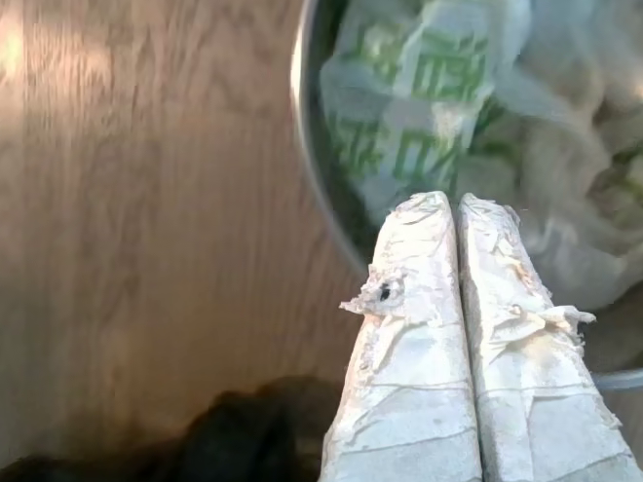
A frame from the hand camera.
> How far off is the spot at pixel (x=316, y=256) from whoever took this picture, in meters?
0.556
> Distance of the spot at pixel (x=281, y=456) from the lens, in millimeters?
539
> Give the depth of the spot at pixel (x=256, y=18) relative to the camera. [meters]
0.526
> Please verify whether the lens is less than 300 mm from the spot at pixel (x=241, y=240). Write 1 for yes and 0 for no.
0
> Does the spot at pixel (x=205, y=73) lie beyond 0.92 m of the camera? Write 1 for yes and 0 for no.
0
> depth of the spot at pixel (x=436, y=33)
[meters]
0.213
